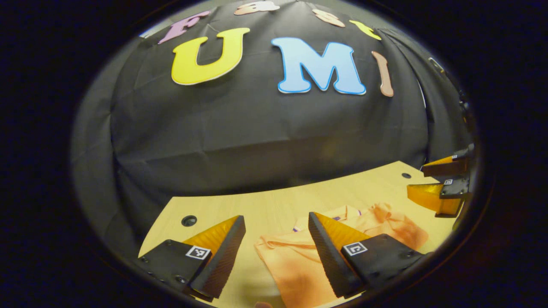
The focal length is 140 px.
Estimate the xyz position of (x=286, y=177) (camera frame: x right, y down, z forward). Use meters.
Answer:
(0.044, 0.081, 0.478)

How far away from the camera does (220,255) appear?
0.062 m

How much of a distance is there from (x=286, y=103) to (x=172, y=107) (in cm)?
41.7

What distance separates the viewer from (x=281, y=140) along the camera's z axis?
1.417 ft

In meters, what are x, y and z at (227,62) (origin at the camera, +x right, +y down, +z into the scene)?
(-0.161, -0.369, 0.340)

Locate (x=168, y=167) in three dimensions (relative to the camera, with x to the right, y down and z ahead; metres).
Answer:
(-0.417, 0.043, 0.422)

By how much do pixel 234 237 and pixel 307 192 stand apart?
373 millimetres

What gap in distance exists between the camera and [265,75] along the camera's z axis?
369 mm

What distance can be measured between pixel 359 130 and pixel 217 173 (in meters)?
0.575

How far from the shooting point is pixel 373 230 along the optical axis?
21.7cm

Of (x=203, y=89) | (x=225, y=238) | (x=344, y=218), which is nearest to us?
(x=225, y=238)

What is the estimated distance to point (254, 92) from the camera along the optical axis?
1.255 feet

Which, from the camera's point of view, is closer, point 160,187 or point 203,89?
point 203,89

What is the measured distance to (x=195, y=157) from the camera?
0.423m

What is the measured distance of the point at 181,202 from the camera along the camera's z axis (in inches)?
15.74

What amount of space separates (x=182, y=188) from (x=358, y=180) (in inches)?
27.56

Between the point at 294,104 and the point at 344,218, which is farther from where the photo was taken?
the point at 294,104

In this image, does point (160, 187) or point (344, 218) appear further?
point (160, 187)

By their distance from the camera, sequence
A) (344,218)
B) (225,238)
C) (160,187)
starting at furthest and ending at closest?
(160,187) → (344,218) → (225,238)

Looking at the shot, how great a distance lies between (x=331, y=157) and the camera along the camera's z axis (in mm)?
480

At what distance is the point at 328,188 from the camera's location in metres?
0.440

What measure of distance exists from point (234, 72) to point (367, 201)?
62.8 cm

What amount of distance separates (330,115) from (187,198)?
62.9 cm
